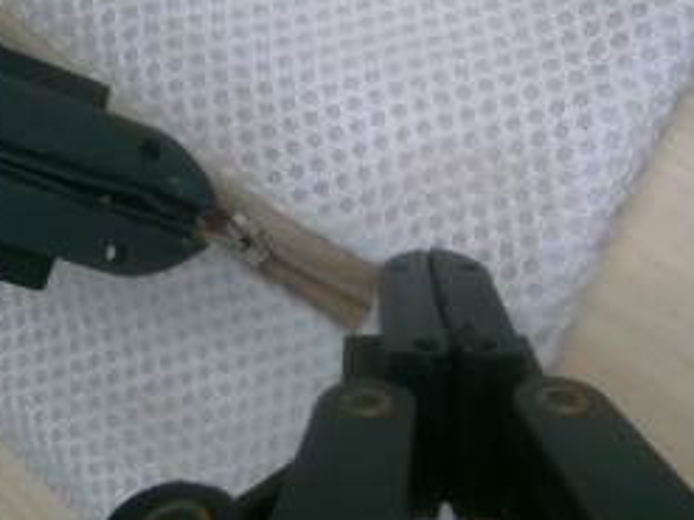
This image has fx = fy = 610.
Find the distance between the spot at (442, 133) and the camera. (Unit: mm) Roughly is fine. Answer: It's 107 mm away.
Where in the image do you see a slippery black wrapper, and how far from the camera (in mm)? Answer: No slippery black wrapper in view, so I can't say.
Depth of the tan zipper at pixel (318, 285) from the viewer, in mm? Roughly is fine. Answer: Close to 111 mm.
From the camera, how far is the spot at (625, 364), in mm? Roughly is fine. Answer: Estimated at 101 mm.
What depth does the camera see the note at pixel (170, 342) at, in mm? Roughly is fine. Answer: I don't see any note in this image.
